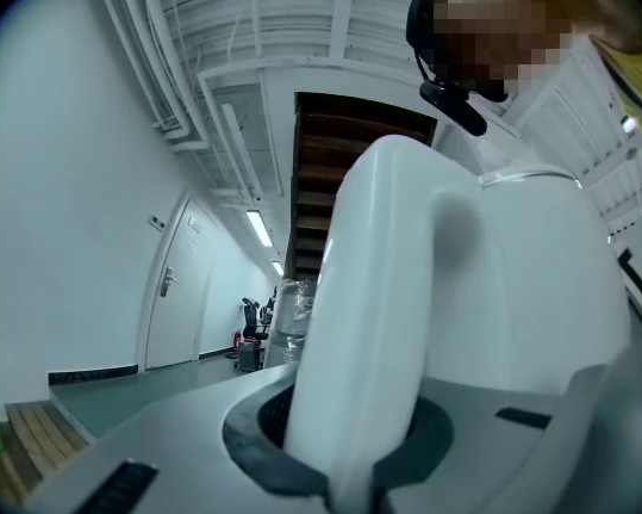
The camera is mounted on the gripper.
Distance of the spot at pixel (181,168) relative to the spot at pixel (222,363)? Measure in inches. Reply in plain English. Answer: A string stretched from the spot at pixel (222,363) to the spot at pixel (181,168) would measure 112.6 in.
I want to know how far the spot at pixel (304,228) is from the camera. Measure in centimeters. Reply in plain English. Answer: From the viewpoint of this photo, the spot at pixel (304,228) is 201.2 cm away.
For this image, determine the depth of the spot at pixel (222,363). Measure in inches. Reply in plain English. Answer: The spot at pixel (222,363) appears at a camera distance of 97.5 in.
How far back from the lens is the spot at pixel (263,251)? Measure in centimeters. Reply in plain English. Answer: From where the picture was taken, the spot at pixel (263,251) is about 406.0 cm away.
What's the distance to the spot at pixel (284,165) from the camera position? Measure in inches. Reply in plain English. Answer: From the viewpoint of this photo, the spot at pixel (284,165) is 75.2 in away.
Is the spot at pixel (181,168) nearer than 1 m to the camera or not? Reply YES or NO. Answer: NO
